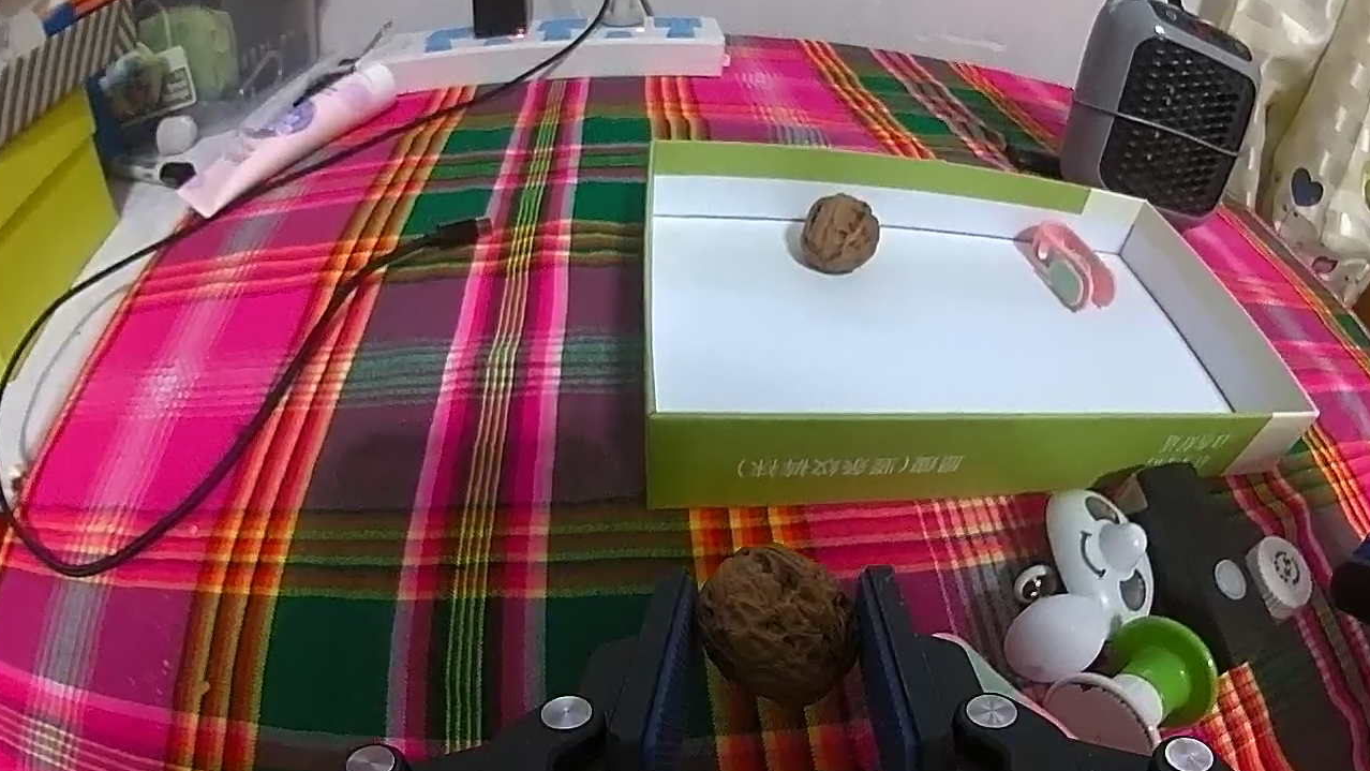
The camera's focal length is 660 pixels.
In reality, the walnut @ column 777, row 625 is 28 mm wide.
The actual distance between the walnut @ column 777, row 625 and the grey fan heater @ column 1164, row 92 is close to 349 mm.
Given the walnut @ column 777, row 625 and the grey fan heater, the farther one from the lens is the grey fan heater.
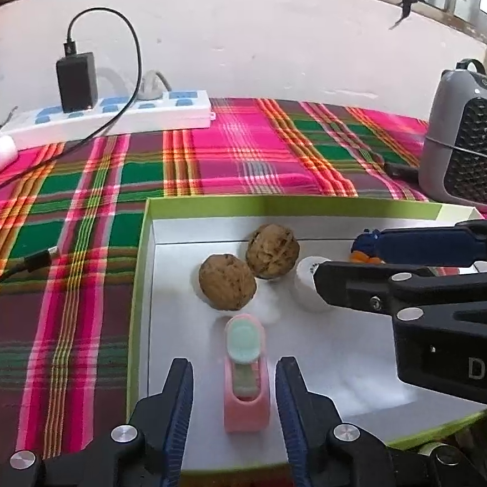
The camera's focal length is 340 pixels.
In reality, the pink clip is 17 mm wide.
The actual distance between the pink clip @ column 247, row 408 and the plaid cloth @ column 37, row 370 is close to 105 mm.
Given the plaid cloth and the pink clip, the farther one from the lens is the plaid cloth.
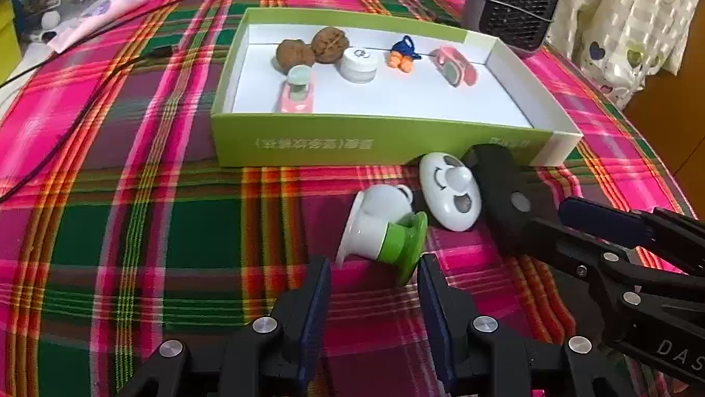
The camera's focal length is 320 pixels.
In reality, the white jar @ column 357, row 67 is 26 mm wide.
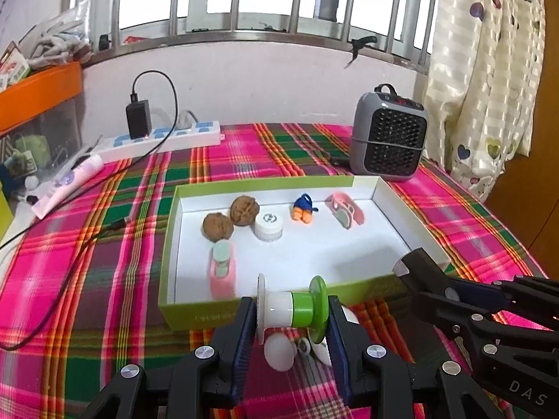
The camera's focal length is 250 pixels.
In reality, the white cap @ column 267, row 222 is 26 mm wide.
